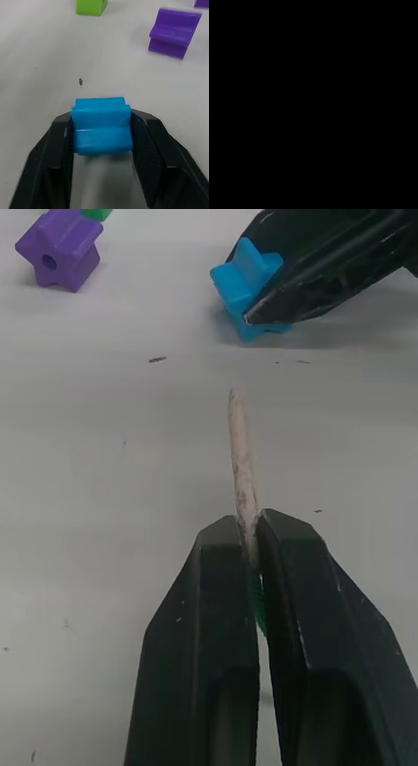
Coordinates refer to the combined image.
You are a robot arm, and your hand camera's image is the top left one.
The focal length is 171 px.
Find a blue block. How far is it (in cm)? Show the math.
Pixel: (102, 126)
Opposite edges: (100, 98), (103, 154)
Size in the image = √((103 − 100)² + (154 − 98)²) = 56 px
Real size ≈ 2.9 cm
Distance = focal length × real size ÷ size in the image = 171 × 2.9 ÷ 56 = 8.9 cm
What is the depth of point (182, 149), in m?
0.06
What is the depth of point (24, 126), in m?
0.12
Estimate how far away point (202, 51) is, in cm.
13.8
